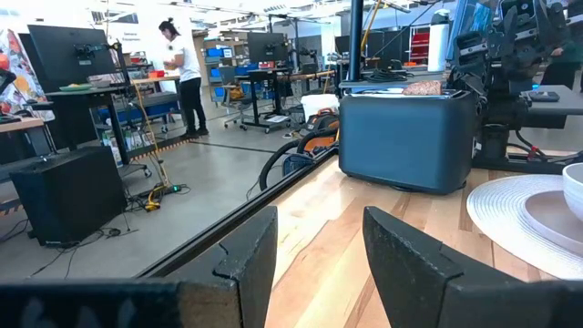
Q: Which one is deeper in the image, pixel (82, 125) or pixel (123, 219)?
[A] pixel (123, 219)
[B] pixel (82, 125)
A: [B] pixel (82, 125)
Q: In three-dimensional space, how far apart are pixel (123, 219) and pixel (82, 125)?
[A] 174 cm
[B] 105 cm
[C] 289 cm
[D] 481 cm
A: [A] 174 cm
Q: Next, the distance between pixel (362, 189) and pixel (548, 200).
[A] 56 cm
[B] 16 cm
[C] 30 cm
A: [C] 30 cm
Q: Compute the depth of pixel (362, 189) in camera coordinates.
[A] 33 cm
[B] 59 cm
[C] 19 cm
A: [B] 59 cm
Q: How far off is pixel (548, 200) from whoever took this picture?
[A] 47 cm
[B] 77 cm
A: [A] 47 cm
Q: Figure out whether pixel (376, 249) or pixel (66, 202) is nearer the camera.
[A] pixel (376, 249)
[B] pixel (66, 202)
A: [A] pixel (376, 249)
